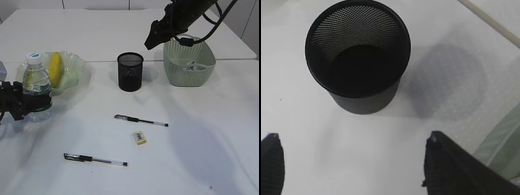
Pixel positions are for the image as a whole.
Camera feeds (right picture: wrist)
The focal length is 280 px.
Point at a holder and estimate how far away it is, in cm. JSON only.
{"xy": [359, 54], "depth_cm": 32.0}
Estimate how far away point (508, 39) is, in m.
0.318
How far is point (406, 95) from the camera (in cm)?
31.1
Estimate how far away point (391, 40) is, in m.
0.267
